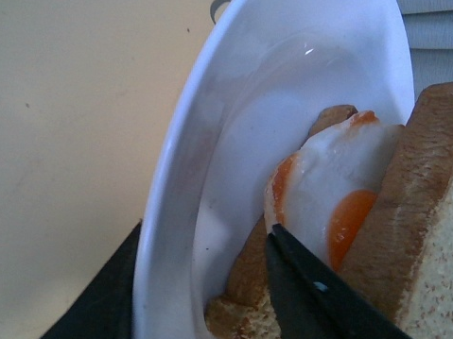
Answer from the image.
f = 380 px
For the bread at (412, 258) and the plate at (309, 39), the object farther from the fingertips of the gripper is the plate.
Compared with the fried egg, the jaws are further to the left in the image.
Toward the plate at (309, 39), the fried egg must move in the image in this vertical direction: up.
